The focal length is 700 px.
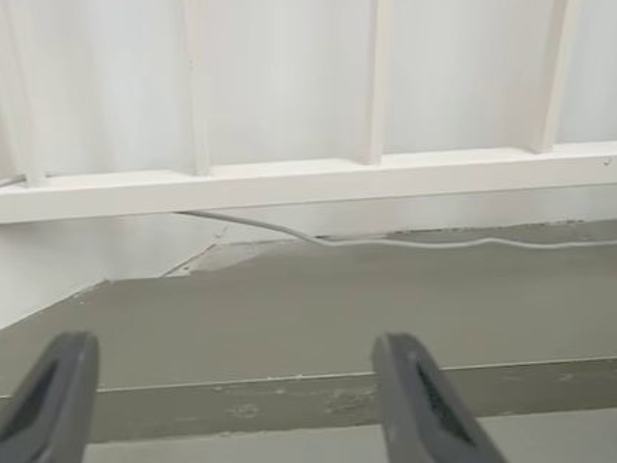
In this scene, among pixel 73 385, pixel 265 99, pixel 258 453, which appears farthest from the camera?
pixel 265 99

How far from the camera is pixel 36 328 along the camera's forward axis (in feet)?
2.736

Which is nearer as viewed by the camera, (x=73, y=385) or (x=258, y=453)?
(x=73, y=385)

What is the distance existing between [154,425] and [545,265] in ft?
1.866

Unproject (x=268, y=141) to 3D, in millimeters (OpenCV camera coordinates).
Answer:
(-61, -132, 1047)

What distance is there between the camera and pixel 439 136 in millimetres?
1067

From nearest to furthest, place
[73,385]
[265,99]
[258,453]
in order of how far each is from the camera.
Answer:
1. [73,385]
2. [258,453]
3. [265,99]

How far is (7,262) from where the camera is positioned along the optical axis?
81.7cm

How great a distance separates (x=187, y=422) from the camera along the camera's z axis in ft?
2.494

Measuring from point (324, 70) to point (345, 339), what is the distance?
0.400 metres

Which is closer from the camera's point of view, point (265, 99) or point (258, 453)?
point (258, 453)

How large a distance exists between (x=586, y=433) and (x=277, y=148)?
1.822 ft

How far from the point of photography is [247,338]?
0.828 metres

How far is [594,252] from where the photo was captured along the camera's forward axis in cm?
102.1

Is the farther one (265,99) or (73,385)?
(265,99)

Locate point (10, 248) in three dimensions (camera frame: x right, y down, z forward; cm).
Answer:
(-36.5, 1.8, 81.6)

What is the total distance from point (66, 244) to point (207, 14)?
35.9 centimetres

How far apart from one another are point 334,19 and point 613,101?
1.410 feet

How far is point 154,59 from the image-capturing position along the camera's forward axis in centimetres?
91.8

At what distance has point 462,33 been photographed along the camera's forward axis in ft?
3.350

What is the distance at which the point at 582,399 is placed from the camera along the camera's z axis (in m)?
0.820

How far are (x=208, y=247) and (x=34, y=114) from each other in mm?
361

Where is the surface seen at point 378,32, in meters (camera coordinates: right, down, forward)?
(0.069, -0.207, 0.770)
